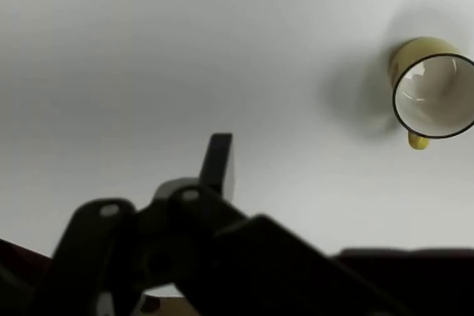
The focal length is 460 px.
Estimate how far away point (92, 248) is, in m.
0.095
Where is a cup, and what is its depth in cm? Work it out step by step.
Location: (441, 85)
Edges: (417, 38), (456, 134)
Size in pixels = √((456 − 417)² + (134 − 38)²) = 104 px
Physical size ≈ 11.4 cm
Depth = focal length × physical size / size in pixels = 460 × 11.4 / 104 = 50.4 cm
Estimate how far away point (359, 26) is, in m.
0.538
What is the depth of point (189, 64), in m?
0.584
